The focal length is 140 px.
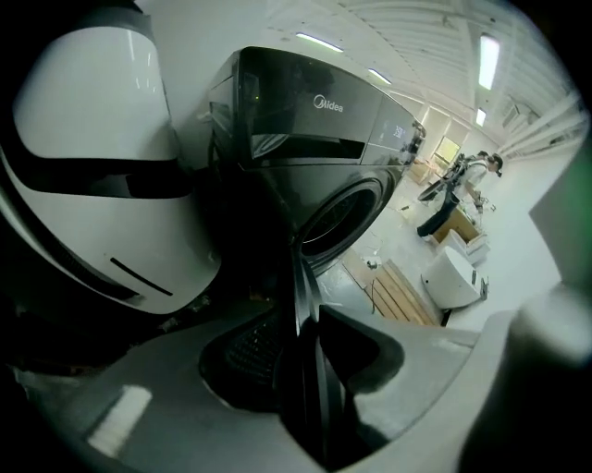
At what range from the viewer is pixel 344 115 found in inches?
5.71

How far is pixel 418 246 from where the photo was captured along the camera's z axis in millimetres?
1613

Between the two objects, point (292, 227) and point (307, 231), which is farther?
point (307, 231)

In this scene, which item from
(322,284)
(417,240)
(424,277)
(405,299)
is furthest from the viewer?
(417,240)

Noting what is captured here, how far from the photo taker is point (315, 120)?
0.14 metres

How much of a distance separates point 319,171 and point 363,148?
92 millimetres

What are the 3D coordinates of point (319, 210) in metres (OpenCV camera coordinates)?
(0.048, -0.063, 0.297)

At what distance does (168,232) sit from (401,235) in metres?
2.23

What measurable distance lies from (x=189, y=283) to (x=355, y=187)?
568 mm

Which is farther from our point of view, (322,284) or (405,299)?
(405,299)

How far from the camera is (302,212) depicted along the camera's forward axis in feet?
0.88

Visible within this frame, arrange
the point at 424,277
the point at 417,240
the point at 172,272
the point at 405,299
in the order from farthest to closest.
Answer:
the point at 417,240
the point at 424,277
the point at 405,299
the point at 172,272

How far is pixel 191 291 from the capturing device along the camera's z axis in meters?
0.40

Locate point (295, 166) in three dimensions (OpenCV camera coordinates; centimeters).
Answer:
(-0.3, -10.2, 18.3)

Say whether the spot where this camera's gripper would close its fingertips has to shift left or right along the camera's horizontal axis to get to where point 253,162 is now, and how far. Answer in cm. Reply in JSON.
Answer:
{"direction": "left", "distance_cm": 6.0}

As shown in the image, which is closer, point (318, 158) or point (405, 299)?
point (318, 158)

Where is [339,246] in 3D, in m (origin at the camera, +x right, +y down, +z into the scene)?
(0.195, 0.034, 0.642)

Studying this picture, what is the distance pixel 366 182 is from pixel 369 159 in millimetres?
88

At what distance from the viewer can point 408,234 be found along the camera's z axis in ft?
5.59

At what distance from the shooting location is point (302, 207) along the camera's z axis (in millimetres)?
259

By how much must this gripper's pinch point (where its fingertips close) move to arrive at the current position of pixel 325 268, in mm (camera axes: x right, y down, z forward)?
(154, 119, 691)

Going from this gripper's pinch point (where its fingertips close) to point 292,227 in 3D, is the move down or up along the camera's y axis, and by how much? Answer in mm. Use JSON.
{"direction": "up", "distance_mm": 77}

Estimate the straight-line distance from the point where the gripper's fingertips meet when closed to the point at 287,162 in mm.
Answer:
169

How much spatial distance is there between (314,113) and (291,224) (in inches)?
7.80

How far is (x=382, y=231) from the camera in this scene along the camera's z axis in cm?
160.8

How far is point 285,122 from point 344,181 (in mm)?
174

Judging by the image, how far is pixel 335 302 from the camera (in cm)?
77.8
